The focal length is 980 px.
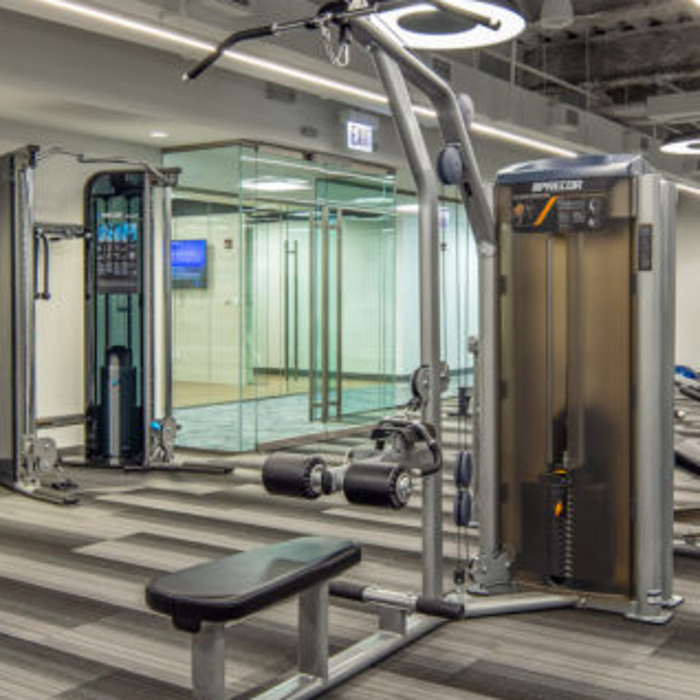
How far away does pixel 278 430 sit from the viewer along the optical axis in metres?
9.34

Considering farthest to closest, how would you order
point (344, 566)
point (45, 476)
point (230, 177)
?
point (230, 177) → point (45, 476) → point (344, 566)

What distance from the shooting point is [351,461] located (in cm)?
342

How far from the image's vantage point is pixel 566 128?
10173 millimetres

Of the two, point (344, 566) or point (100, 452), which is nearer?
point (344, 566)

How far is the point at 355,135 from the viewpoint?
9.25 meters

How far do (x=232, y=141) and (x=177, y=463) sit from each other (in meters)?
2.66

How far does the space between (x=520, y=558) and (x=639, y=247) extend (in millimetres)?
1485

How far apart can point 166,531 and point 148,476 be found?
1.77 metres

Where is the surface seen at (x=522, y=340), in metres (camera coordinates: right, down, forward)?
(0.78, -0.05, 4.43)

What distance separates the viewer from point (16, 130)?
7.54m

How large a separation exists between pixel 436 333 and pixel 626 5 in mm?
5648

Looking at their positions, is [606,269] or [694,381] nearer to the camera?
[606,269]

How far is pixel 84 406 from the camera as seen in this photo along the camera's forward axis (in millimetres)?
8159

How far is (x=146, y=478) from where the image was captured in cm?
733

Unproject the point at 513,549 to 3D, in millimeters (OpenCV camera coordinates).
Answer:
(737, 890, 4497)

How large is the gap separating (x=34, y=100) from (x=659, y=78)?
7193 millimetres

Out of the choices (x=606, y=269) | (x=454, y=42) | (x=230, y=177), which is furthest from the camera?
(x=230, y=177)

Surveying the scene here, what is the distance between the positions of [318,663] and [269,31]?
6.96 feet

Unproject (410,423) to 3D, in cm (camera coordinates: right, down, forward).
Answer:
(21, 26, 350)

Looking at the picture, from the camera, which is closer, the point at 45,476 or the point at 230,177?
the point at 45,476

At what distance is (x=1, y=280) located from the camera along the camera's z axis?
7036 millimetres

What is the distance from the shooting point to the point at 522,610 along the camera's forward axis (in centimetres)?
419
